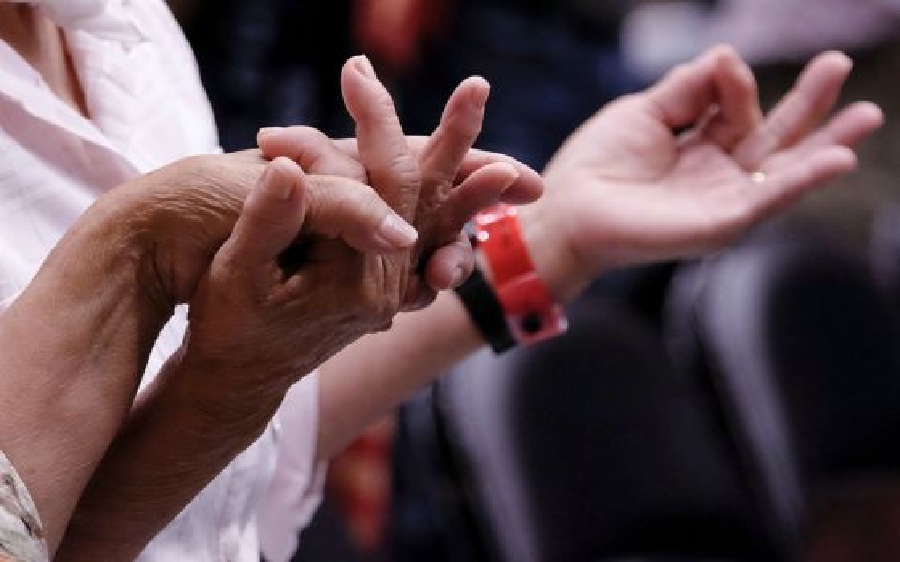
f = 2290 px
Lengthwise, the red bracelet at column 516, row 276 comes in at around 6 centimeters.
